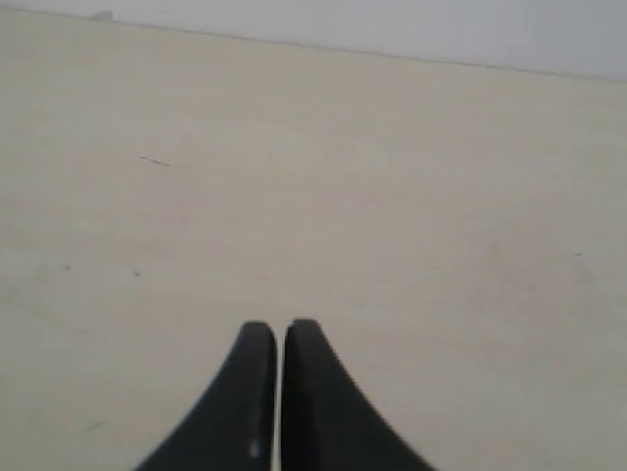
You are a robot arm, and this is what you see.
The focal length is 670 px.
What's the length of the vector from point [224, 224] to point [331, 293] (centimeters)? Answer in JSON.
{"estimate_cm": 8.7}

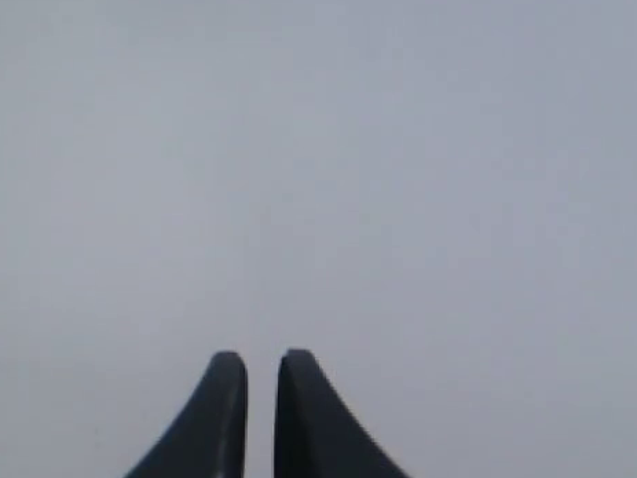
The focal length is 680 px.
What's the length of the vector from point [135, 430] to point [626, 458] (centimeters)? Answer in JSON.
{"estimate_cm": 48.6}

